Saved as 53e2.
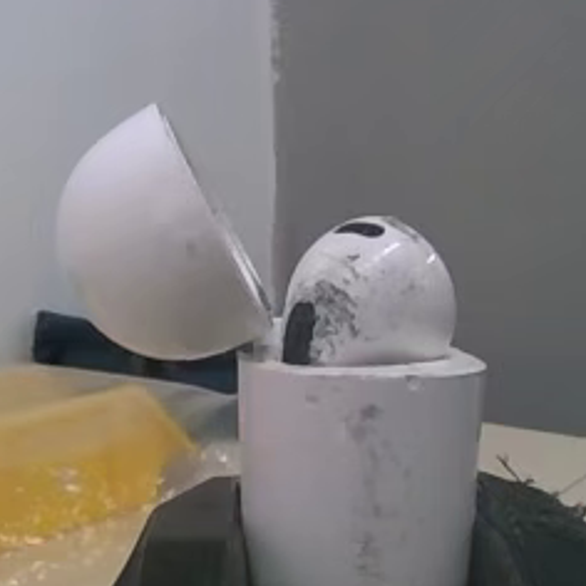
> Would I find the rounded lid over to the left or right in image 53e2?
left
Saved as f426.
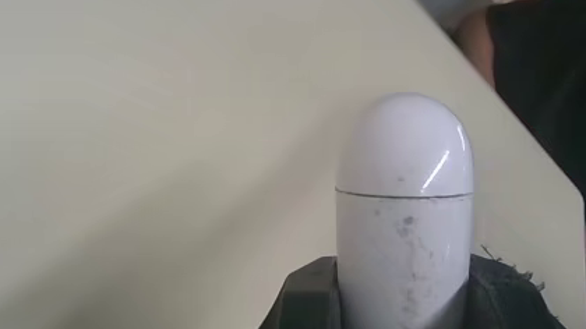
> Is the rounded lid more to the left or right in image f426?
right
